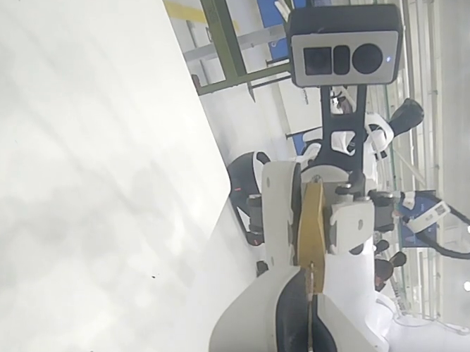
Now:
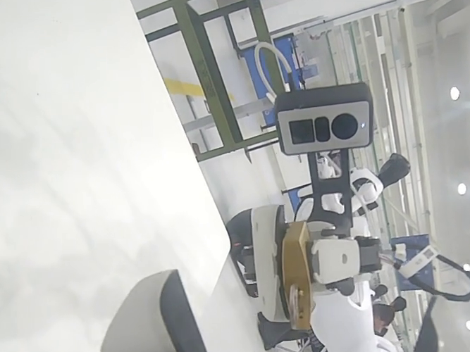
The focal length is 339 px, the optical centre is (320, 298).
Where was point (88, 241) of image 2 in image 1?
[78, 172]
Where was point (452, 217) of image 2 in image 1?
[461, 174]
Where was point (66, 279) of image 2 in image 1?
[55, 212]
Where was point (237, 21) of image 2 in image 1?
out of view
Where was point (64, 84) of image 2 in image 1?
out of view
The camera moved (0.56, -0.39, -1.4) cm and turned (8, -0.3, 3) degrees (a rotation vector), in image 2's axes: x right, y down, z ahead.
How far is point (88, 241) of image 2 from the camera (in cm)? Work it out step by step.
In image 1: (78, 172)
Lens distortion: too large to triangulate
Estimated depth ≈ 29.3 cm
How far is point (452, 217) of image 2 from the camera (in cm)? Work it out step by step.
In image 1: (461, 174)
Lens distortion: small
Without the rotation = (461, 174) rotated by (-8, 0.3, -3) degrees = (452, 218)
Shift in y = 218 - 217 = 1 px, too small to triangulate
Estimated depth ≈ 527.3 cm
